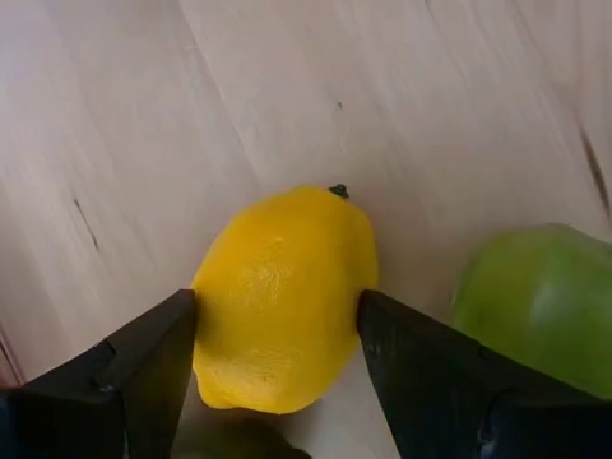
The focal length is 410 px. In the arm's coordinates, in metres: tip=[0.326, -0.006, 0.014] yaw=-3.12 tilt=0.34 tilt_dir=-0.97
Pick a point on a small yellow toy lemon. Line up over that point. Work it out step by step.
Small yellow toy lemon: pixel (283, 296)
Spot straight below the gripper: (284, 305)
Error right in the picture ≈ 0.001 m
Error up in the picture ≈ 0.005 m
Picture right, in the arm's axes = (cos(yaw), sin(yaw)) = (cos(-3.12), sin(-3.12)) = (-1.000, -0.022)
Picture up, in the arm's axes = (-sin(yaw), cos(yaw)) = (0.022, -1.000)
Move = error right × picture right + error up × picture up = 0.001 × (-1.000, -0.022) + 0.005 × (0.022, -1.000) = (-0.001, -0.005) m
New position = tip + move = (0.326, -0.006) + (-0.001, -0.005) = (0.325, -0.011) m
Length of the move = √((-0.001)² + (-0.005)²) = 0.005 m
Lined up before moving (within 0.02 m)? 0.005 < 0.02, so yes
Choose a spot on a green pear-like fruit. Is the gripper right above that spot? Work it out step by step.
Green pear-like fruit: pixel (561, 306)
Spot straight below the gripper: (284, 305)
Error right in the picture ≈ 0.060 m
Error up in the picture ≈ 0.006 m
Picture right, in the arm's axes = (cos(yaw), sin(yaw)) = (cos(-3.12), sin(-3.12)) = (-1.000, -0.022)
Picture up, in the arm's axes = (-sin(yaw), cos(yaw)) = (0.022, -1.000)
Move = error right × picture right + error up × picture up = 0.060 × (-1.000, -0.022) + 0.006 × (0.022, -1.000) = (-0.060, -0.007) m
New position = tip + move = (0.326, -0.006) + (-0.060, -0.007) = (0.266, -0.013) m
Length of the move = √((-0.060)² + (-0.007)²) = 0.060 m
Lined up (within 0.02 m)? 0.060 ≥ 0.02, so no
